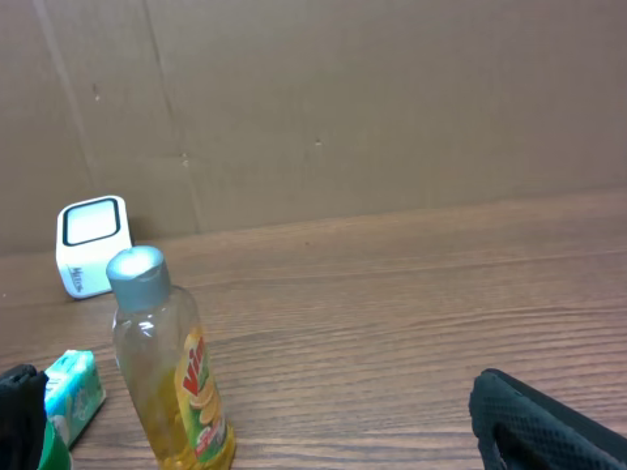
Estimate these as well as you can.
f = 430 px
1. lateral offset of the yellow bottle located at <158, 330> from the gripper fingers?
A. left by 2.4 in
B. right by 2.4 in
A.
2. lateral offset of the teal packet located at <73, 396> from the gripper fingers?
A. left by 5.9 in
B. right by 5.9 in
A.
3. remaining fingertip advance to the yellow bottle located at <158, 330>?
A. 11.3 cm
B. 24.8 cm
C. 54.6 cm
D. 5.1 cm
A.
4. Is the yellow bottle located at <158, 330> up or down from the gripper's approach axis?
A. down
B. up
A.
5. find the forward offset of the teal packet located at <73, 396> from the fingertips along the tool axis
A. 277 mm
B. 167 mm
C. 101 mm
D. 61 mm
B.
